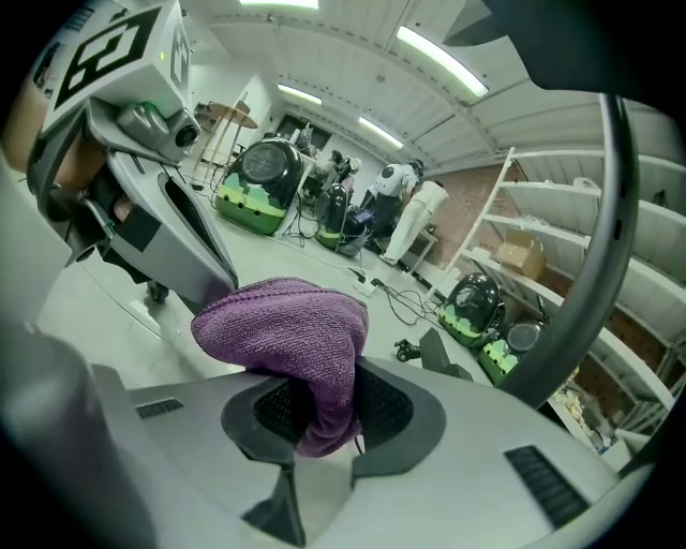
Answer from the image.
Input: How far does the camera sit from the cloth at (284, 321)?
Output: About 7.8 centimetres
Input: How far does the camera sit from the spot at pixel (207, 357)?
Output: About 16.1 centimetres
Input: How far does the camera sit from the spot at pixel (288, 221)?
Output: About 72.7 centimetres
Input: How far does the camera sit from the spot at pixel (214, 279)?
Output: About 8.0 centimetres
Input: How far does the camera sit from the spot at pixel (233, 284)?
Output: About 9.4 centimetres
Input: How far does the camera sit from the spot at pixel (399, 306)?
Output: About 79.8 centimetres
